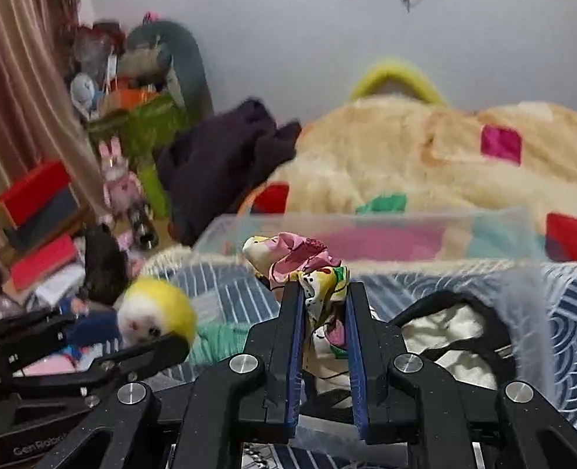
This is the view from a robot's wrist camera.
Compute the depth of the floral scrunchie at pixel [297, 264] in camera coordinates. Answer in centimeters. Use a full sentence.

The depth of the floral scrunchie at pixel [297, 264] is 13.1 cm.

What's the camera depth reading for point [107, 330]? Answer in centimeters. Use a full sentence.

In camera coordinates, point [107, 330] has a depth of 19.9 cm.

Which is nearest the camera out of point [128, 226] and point [171, 67]? Use a full sentence.

In the comparison between point [128, 226] and point [171, 67], the closer to the camera is point [128, 226].

Along the viewing direction, how far away is point [210, 214]? Answer in centimeters. Use a full sentence.

The photo places point [210, 214] at a depth of 74.0 cm.

Is point [317, 433] in excess of 10 cm from the lens?

Yes.

Distance between the floral scrunchie at pixel [297, 264] and point [317, 433] please
Answer in centimeters. Use a full sentence.

A string stretched from the floral scrunchie at pixel [297, 264] to point [317, 433] would measure 9.8 cm.

